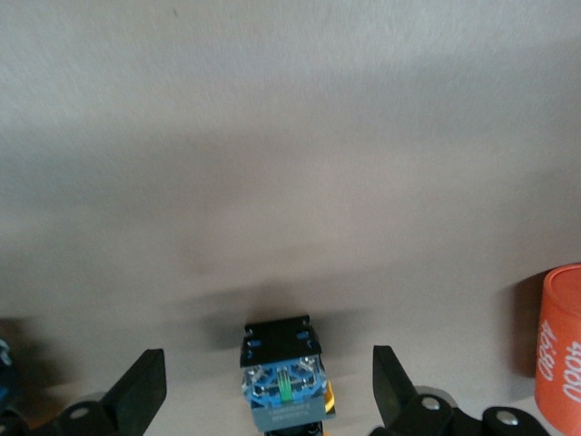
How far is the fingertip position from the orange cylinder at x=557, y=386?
5.8 in.
